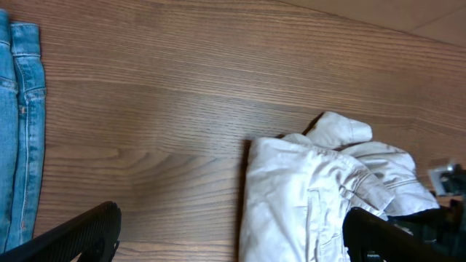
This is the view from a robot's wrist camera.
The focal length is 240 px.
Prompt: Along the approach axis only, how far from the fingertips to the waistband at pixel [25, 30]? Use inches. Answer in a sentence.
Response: The gripper's remaining advance to be level with the waistband at pixel [25, 30] is 9.4in.

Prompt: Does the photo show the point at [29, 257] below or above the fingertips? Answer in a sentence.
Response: The point at [29, 257] appears below the fingertips in the photo.

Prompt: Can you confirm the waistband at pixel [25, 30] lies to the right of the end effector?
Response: No

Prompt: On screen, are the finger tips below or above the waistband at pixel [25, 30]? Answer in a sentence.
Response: The finger tips appear below the waistband at pixel [25, 30] in the photo.

